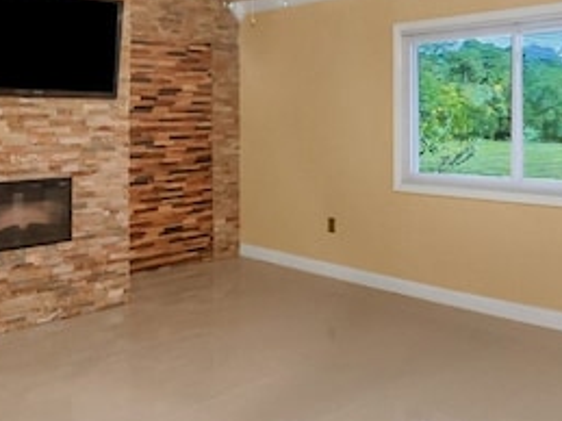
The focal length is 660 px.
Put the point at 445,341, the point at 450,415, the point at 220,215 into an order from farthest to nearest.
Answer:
1. the point at 220,215
2. the point at 445,341
3. the point at 450,415

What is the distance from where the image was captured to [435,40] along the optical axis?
498 centimetres

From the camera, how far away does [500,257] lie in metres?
4.68

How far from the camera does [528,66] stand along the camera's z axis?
178 inches

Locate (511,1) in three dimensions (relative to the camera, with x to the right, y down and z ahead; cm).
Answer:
(159, -145, 439)

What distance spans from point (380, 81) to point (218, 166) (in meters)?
1.90

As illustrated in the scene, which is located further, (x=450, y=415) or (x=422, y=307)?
(x=422, y=307)

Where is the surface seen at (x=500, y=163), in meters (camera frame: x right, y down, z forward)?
(1.59, -0.35, 4.77)

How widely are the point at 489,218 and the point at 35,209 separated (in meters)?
3.12

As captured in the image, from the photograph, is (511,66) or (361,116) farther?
(361,116)

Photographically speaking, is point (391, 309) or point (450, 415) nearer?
point (450, 415)

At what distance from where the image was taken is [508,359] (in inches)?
155

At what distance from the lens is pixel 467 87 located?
4.89 m

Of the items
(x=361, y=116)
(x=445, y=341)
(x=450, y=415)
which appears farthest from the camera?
(x=361, y=116)

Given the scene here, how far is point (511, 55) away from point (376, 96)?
1.13 meters

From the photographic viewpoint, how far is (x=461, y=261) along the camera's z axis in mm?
4896

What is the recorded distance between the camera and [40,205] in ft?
14.7

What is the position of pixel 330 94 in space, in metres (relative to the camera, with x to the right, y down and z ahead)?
(0.43, -1.02, 5.62)

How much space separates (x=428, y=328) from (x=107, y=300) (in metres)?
2.27

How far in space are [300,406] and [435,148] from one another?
2573 mm

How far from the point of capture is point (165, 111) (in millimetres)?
5940

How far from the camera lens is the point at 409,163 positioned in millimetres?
5262

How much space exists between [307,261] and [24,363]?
2.72 m
